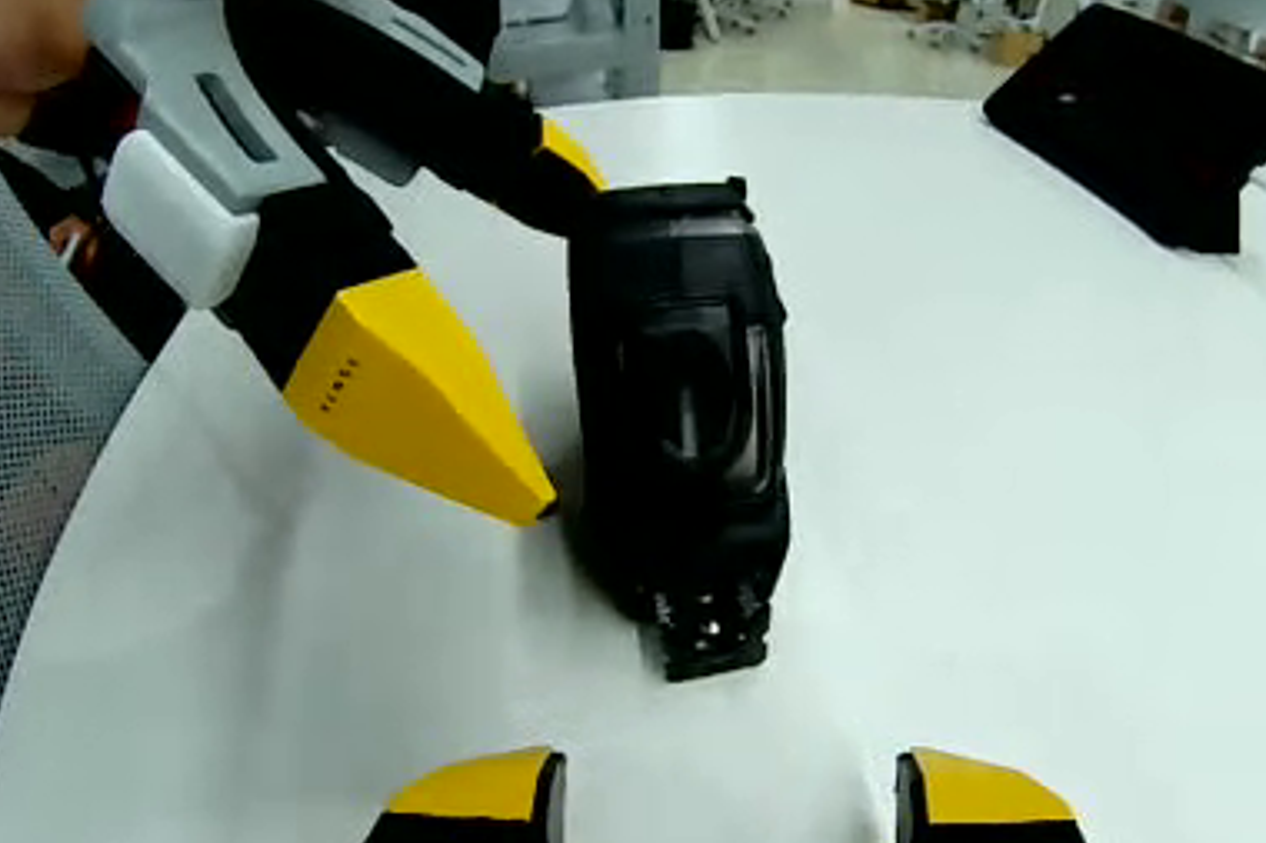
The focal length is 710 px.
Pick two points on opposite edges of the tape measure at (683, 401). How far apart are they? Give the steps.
Actual span ≈ 11.2 cm
Opposite edges: (667, 186), (705, 674)
Span in pixels = √((705 − 667)² + (674 − 186)²) = 489 px
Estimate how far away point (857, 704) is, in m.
0.15
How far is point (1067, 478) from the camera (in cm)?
21.3
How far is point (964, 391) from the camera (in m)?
0.25
